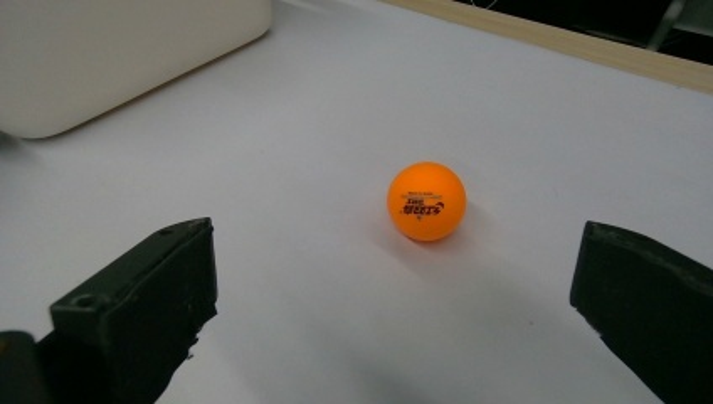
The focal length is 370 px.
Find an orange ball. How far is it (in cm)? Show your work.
Pixel: (426, 201)
Opposite edges: (387, 201), (466, 201)
Size in the image = 466 − 387 = 79 px
Physical size ≈ 3.8 cm
Depth = focal length × physical size ÷ size in the image = 370 × 3.8 ÷ 79 = 17.8 cm
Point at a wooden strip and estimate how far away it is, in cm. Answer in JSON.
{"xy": [686, 73], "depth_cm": 32.2}
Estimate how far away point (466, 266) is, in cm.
18.4
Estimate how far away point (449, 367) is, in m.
0.153
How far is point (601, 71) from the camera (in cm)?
29.3
